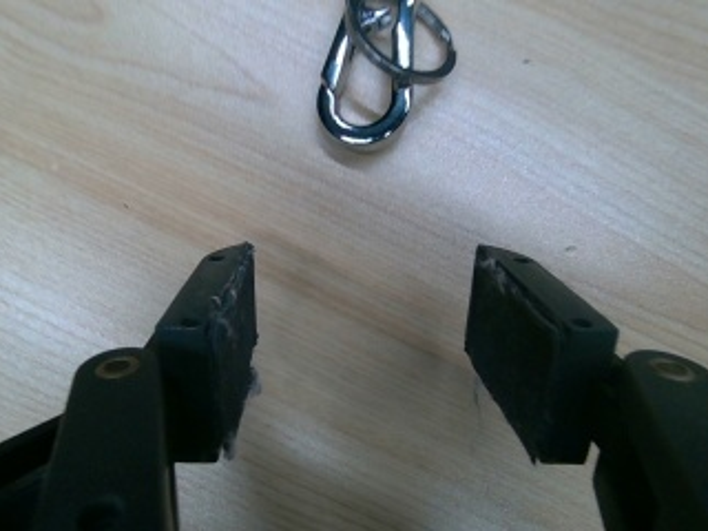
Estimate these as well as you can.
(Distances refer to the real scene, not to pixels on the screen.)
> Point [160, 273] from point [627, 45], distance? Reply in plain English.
Straight line: 0.135 m.
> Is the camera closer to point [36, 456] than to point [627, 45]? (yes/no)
Yes.
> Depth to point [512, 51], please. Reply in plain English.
That's 0.128 m.
